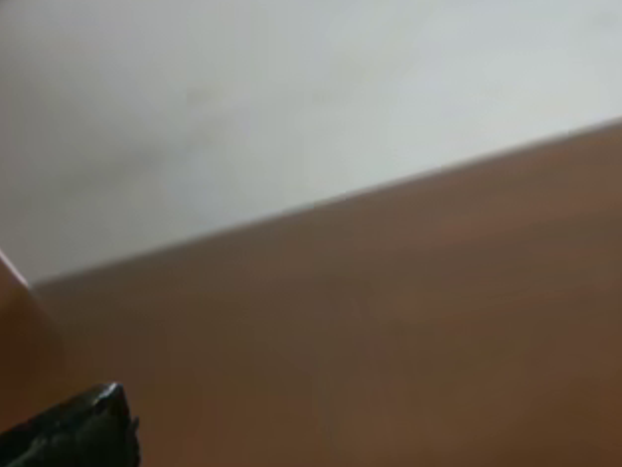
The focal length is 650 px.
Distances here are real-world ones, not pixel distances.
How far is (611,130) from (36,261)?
2.954ft

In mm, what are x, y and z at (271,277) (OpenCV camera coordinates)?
(-36, 43, 673)

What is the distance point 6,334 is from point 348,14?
64.5 centimetres

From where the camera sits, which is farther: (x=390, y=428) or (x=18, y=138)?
(x=18, y=138)

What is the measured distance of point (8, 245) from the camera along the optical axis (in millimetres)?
1116

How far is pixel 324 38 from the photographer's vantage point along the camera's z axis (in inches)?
25.96

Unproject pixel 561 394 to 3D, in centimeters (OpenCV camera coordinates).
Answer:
(13.6, 8.8, 34.0)

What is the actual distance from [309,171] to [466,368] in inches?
16.25

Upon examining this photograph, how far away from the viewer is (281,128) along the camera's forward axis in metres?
0.75

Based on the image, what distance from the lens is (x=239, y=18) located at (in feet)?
2.27

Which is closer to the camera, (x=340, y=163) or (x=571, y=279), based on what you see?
(x=571, y=279)

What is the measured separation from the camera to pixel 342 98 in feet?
2.27

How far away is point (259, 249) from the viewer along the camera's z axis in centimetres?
75.4

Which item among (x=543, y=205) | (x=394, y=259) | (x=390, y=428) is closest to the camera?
(x=390, y=428)

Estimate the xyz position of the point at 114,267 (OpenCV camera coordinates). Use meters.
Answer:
(-0.270, 0.045, 0.987)

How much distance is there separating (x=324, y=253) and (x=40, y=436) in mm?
575

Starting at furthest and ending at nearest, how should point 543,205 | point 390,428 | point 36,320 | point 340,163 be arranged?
point 36,320
point 340,163
point 543,205
point 390,428

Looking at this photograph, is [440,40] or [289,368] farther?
[440,40]

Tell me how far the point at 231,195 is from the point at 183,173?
69mm

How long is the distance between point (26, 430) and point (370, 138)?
0.64 metres

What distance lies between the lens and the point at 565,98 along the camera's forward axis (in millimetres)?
581

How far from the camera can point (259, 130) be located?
767mm

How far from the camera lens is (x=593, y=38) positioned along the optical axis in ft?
1.76
